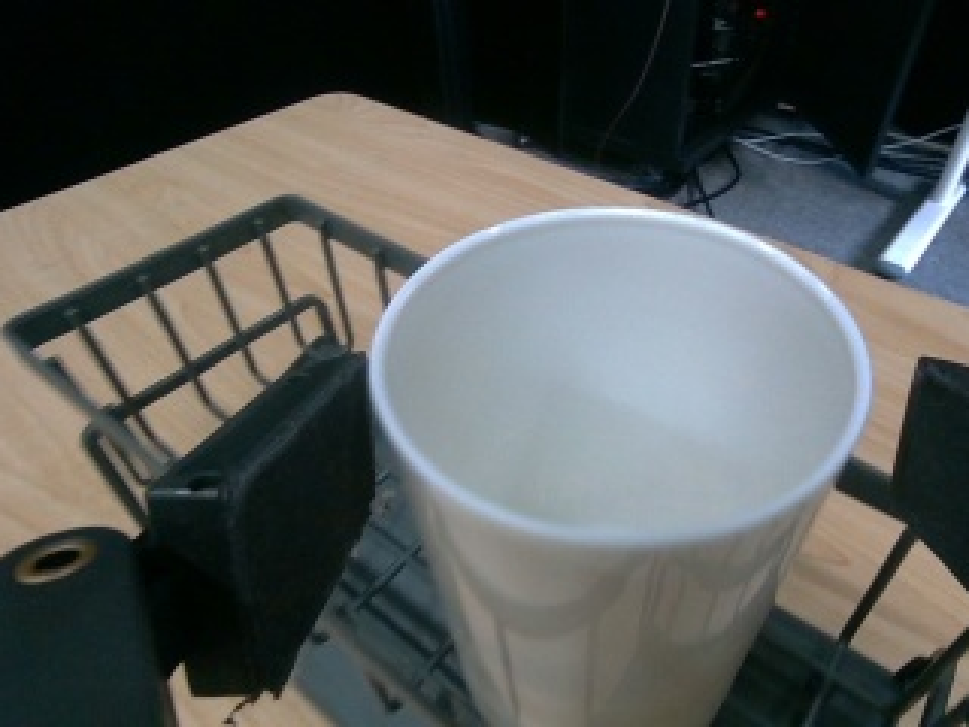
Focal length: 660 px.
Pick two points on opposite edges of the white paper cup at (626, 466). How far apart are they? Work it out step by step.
Physical size ≈ 5.7 cm
Endpoints: (392, 466), (843, 466)
Apparent size = 843 - 392 = 451 px
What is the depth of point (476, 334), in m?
0.124
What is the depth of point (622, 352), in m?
0.138
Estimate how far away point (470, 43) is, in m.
1.367
